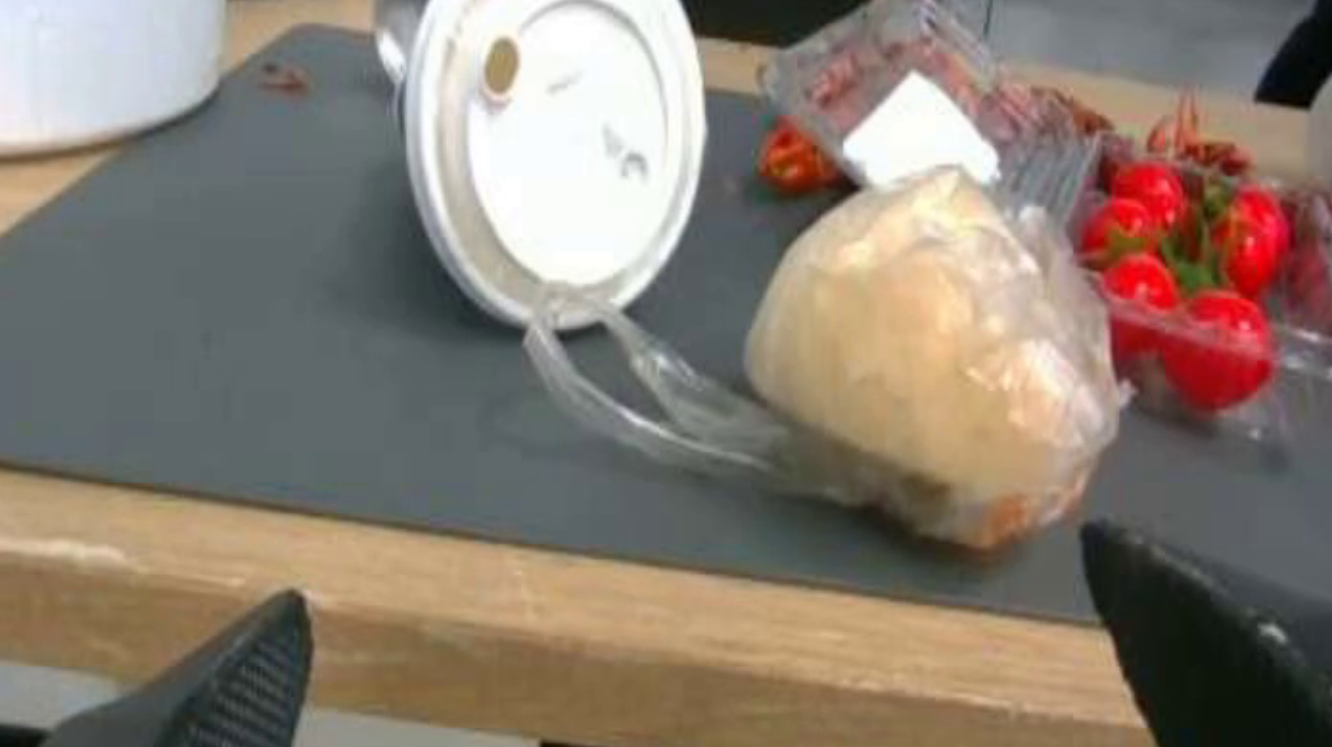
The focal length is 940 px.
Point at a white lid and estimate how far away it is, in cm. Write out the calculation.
Pixel: (552, 131)
Opposite edges: (407, 137), (701, 83)
Size in pixels = sqrt((701 - 407)**2 + (137 - 83)**2) = 299 px
True size ~ 8.8 cm
Distance from the camera = focal length * true size / size in pixels = 940 * 8.8 / 299 = 27.7 cm
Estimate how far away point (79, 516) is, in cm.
19.9
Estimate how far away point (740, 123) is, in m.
0.489
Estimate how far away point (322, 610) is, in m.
0.190
